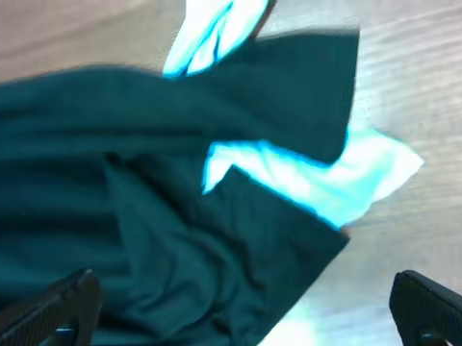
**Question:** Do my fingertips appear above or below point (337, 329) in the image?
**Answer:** above

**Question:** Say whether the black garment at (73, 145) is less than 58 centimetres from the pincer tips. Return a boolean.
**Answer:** true

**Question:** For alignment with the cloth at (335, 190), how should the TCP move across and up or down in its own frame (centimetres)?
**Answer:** 9.2 centimetres to the right, then 8.3 centimetres down

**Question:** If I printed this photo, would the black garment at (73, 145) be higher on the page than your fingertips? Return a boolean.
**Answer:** true

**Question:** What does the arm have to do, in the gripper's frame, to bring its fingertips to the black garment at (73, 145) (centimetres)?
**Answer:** 21.1 centimetres to the left, then 5.7 centimetres down, then 28.3 centimetres forward

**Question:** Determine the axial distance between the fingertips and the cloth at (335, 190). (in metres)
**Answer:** approximately 0.218 metres

